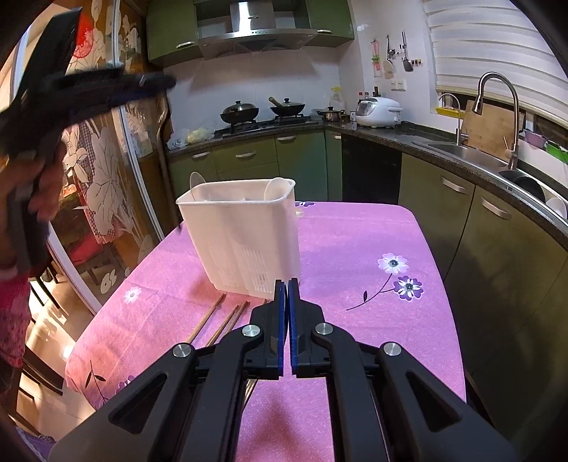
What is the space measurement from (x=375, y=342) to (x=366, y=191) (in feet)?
3.725

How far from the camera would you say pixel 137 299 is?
1.061 feet

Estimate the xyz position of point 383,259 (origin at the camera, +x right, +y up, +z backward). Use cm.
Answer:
(17.0, -4.2, -34.0)

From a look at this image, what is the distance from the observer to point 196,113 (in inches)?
67.31

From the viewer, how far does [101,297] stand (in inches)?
22.22

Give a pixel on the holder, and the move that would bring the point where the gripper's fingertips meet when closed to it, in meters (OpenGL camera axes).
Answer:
(245, 235), offset (-0.042, 0.036, -0.111)

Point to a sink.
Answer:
(472, 153)

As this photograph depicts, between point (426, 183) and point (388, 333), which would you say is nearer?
point (388, 333)

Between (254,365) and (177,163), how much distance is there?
1.666 metres

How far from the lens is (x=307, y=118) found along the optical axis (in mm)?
1703

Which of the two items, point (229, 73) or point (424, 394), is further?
point (229, 73)

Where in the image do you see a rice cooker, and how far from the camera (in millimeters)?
(378, 112), 1124 millimeters

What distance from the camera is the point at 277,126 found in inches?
60.08

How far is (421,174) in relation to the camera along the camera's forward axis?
73.3 centimetres

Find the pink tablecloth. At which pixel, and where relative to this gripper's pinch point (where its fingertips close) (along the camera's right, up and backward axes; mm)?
(355, 242), offset (135, 23, -262)

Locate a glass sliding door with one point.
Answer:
(103, 199)

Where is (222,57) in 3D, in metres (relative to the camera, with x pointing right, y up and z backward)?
(-0.554, 1.651, -1.484)

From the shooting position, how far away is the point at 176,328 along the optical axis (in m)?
0.271

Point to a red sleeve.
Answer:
(14, 313)

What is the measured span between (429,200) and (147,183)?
5.099ft

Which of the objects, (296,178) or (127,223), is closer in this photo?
(127,223)

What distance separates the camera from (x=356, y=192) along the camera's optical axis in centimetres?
134.7

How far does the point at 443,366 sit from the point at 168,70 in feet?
8.072
